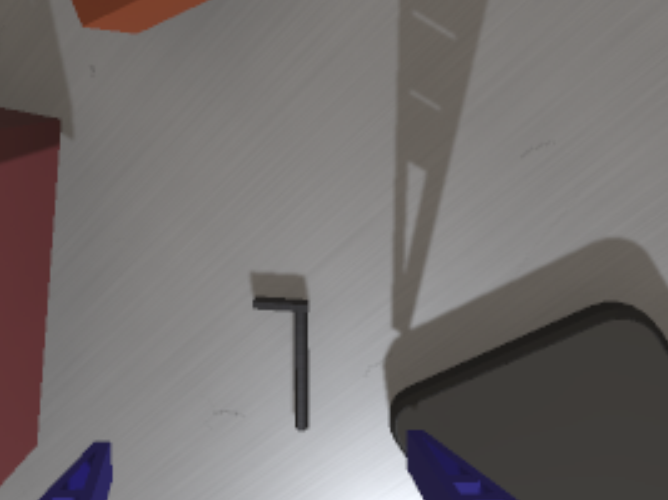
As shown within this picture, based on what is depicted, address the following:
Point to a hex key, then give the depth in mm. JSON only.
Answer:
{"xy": [298, 348], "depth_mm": 176}

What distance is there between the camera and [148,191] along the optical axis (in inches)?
6.59

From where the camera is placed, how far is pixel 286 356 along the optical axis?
0.593 feet

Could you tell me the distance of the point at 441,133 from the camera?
0.16m

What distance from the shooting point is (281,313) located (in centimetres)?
17.7
